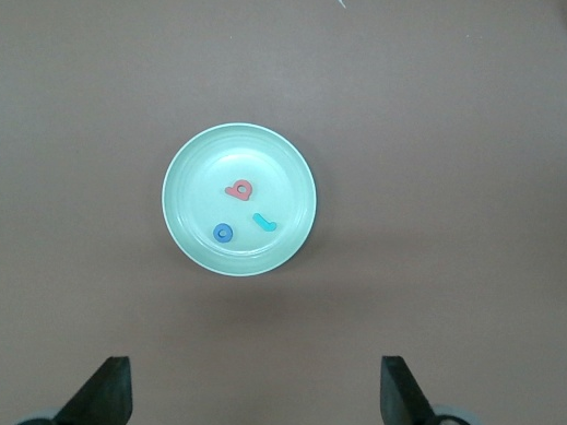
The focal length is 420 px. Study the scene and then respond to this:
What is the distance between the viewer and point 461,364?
1.967 feet

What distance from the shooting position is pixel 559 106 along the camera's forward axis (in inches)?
21.73

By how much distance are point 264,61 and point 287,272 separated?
0.28m

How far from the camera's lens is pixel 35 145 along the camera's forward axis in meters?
0.56

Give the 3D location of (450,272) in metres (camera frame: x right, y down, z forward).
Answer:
(0.230, 0.083, 0.582)

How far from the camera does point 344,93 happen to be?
549 millimetres

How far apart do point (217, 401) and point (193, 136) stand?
375 mm

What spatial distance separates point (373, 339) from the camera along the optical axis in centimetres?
59.4

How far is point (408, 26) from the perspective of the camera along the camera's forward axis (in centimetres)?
53.8

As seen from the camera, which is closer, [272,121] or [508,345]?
[272,121]

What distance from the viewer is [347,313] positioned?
23.18 inches

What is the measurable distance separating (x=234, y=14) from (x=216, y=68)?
7.1 centimetres

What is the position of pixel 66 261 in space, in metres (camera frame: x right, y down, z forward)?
(-0.298, 0.067, 0.579)

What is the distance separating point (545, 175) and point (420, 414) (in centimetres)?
55.9

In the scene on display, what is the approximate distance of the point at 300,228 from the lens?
1.810 feet

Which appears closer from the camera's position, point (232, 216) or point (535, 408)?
point (232, 216)

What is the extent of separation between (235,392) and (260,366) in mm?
54

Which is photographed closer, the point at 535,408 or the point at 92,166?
the point at 92,166

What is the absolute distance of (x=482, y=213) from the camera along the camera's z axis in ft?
1.87

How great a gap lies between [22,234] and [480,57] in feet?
2.15

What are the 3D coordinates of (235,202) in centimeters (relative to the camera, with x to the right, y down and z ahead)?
(-6.4, -1.3, 56.2)
